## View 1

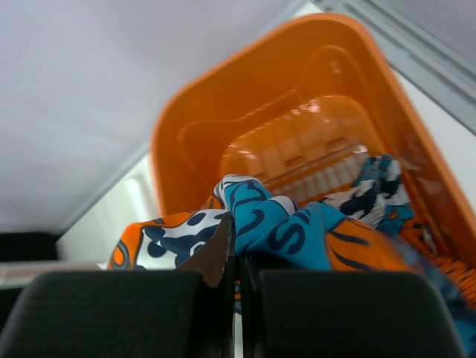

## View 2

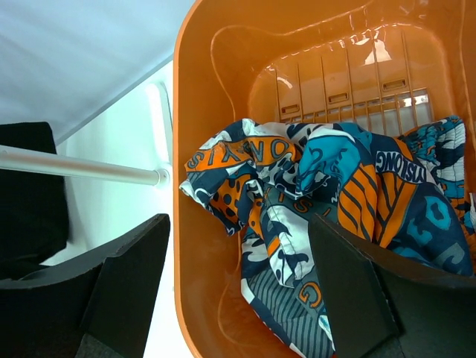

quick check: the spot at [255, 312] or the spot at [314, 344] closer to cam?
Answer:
the spot at [314, 344]
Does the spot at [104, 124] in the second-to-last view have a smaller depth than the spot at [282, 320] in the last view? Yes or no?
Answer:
no
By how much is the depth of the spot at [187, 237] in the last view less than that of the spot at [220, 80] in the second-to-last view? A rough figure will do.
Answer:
8 centimetres
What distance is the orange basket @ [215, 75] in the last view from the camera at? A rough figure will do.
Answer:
approximately 36 centimetres
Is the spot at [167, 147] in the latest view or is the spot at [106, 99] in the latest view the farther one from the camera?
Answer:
the spot at [106, 99] in the latest view
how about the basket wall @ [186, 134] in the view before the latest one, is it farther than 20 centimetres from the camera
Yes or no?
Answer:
yes
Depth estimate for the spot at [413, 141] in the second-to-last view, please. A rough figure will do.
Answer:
approximately 25 centimetres
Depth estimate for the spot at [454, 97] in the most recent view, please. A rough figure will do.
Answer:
approximately 30 centimetres
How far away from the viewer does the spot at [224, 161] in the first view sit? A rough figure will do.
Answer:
approximately 48 centimetres
